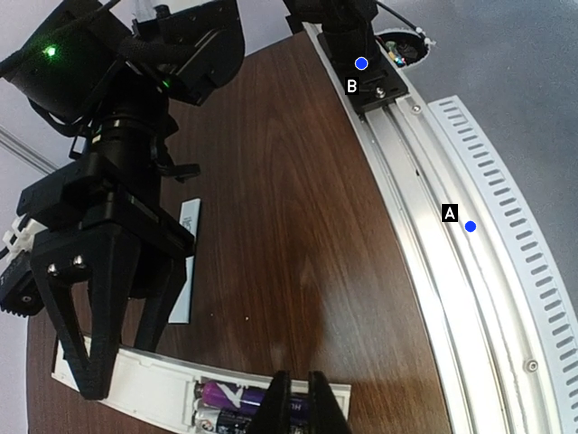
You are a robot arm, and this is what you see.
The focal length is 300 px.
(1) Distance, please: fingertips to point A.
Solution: 21.3 cm.
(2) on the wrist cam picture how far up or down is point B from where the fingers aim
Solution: Up by 13.2 cm.
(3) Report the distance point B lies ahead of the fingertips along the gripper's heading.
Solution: 32.6 cm.
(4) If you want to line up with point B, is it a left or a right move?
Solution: Right.
